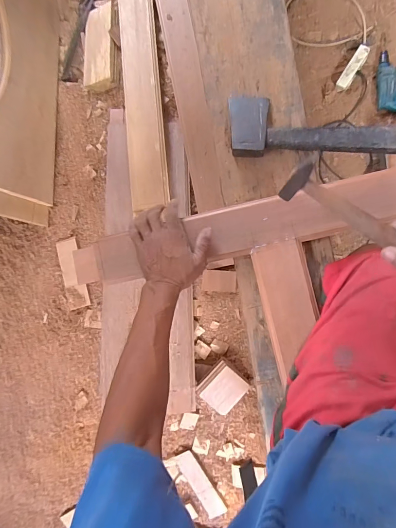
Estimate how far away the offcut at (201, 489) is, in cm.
75.0
